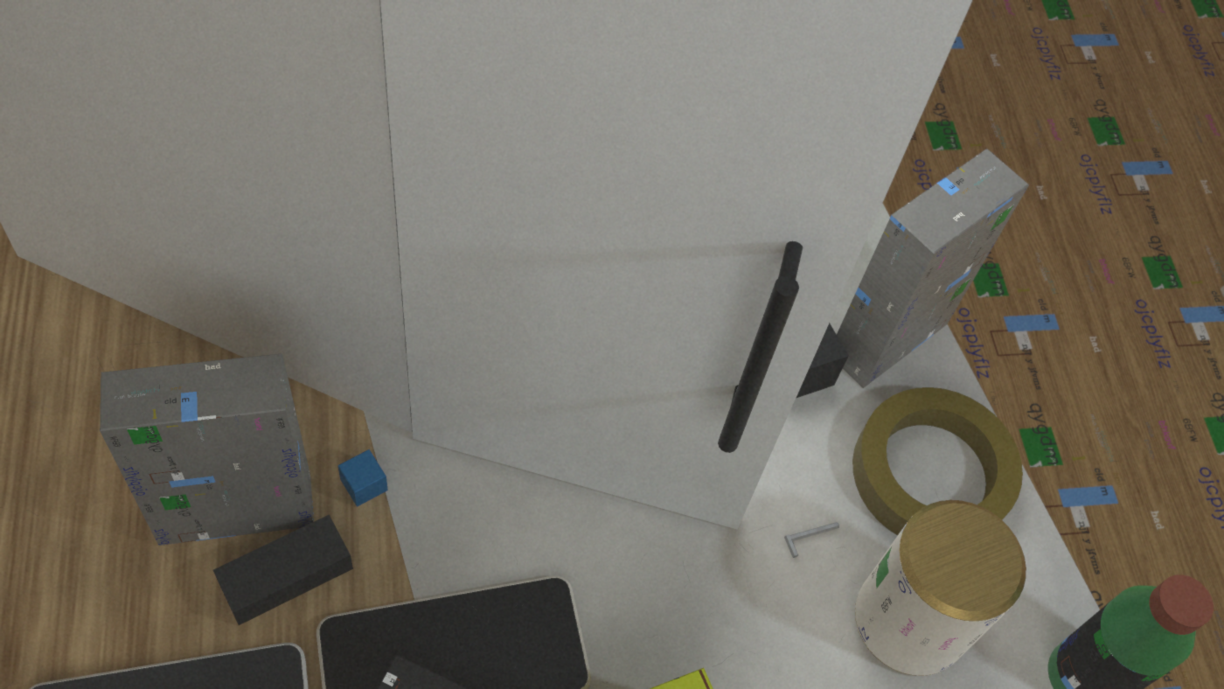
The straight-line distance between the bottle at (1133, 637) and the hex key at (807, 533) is 21.1 centimetres.
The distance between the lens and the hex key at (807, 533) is 86.5 centimetres.
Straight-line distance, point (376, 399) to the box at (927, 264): 36.3 centimetres.
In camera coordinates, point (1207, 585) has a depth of 192.0 centimetres.
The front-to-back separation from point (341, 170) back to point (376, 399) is 20.0 centimetres.
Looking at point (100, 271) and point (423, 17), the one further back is point (100, 271).
